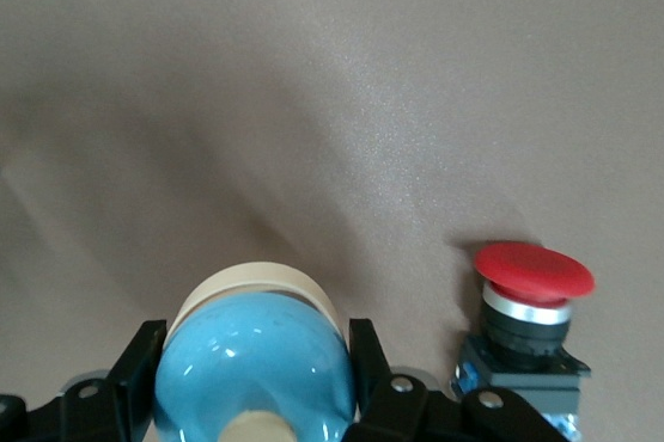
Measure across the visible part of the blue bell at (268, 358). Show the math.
Real size ~ 5.1 cm
Edges: (162, 358), (348, 358)
Apparent size = 348 - 162 = 186 px
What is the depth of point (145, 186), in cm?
17.7
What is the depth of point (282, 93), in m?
0.173
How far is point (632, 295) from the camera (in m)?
0.186
